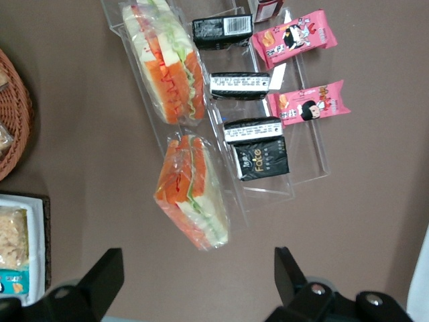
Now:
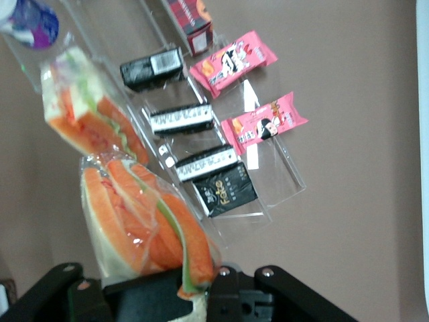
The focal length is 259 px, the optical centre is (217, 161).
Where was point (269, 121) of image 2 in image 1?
[314, 103]
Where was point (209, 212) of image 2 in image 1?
[242, 176]
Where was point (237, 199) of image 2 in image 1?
[270, 170]
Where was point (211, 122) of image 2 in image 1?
[266, 93]
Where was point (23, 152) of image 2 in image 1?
[75, 84]
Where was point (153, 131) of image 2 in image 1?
[211, 90]
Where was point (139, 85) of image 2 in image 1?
[205, 43]
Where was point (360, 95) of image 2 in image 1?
[406, 97]
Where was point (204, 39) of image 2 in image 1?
[272, 9]
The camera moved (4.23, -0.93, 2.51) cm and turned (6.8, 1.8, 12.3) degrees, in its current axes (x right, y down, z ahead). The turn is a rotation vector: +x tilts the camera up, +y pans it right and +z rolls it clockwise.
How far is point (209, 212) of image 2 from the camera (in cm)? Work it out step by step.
Match in image 1: (242, 176)
Lens distortion: small
With the camera's turn undone = (242, 176) rotated by (-6.8, -1.8, -12.3) degrees = (240, 202)
Shift in x = 240 - 209 = 31 px
Pixels from centre = 240 - 217 = 23 px
Depth = (focal length * move right - pixels from centre * move ahead) / shift = (259 * 4.23 - 23 * 2.51) / 31 = (1095.57 - 57.73) / 31 = 1037.84 / 31 = 33.5 cm
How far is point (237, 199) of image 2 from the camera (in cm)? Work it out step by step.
Match in image 1: (270, 170)
Lens distortion: small
With the camera's turn undone = (270, 170) rotated by (-6.8, -1.8, -12.3) degrees = (266, 190)
Shift in x = 266 - 237 = 29 px
Pixels from centre = 266 - 217 = 49 px
Depth = (focal length * move right - pixels from centre * move ahead) / shift = (259 * 4.23 - 49 * 2.51) / 29 = (1095.57 - 122.99) / 29 = 972.58 / 29 = 33.5 cm
